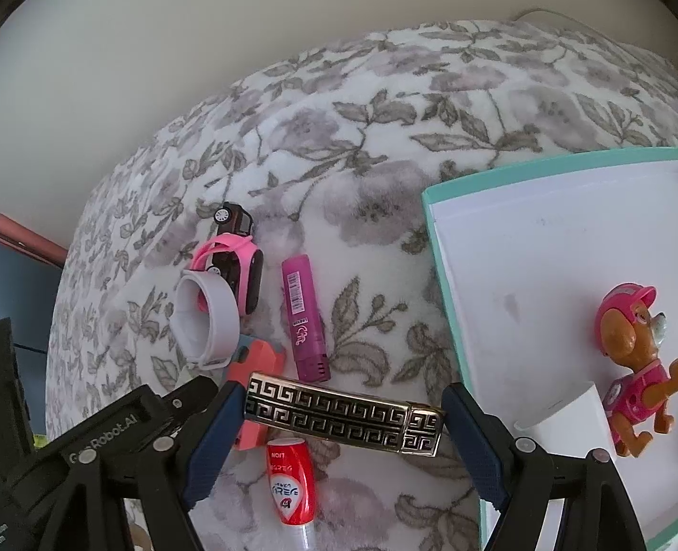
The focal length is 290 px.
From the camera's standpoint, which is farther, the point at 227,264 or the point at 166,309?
the point at 166,309

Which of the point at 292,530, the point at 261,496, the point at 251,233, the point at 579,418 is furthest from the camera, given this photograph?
the point at 251,233

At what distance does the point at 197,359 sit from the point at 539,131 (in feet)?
0.90

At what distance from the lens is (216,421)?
0.253 ft

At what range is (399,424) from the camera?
0.321 ft

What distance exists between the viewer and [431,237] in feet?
0.43

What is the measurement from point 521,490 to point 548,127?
0.737ft

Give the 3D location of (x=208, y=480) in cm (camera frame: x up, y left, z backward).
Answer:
(-5.8, 3.9, -6.3)

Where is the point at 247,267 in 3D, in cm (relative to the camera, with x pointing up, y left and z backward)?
(0.6, 5.4, -16.9)

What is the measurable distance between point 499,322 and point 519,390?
3.6 centimetres

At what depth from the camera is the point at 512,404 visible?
11.5 cm

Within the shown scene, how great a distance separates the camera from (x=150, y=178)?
361 millimetres

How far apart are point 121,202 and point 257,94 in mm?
300

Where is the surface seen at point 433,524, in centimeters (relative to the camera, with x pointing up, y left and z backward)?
(-13.0, -5.1, -10.7)

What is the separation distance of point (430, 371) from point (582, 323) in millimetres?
89

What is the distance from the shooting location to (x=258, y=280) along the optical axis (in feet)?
0.60

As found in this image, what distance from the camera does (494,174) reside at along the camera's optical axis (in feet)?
0.43

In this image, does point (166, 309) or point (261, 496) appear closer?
point (261, 496)

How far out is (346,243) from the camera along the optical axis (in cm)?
18.5

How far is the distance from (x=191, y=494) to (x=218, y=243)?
0.483 ft

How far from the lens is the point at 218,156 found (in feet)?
0.95

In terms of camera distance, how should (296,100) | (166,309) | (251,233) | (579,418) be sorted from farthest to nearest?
(296,100) > (166,309) > (251,233) > (579,418)

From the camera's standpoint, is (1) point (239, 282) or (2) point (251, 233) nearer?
(1) point (239, 282)
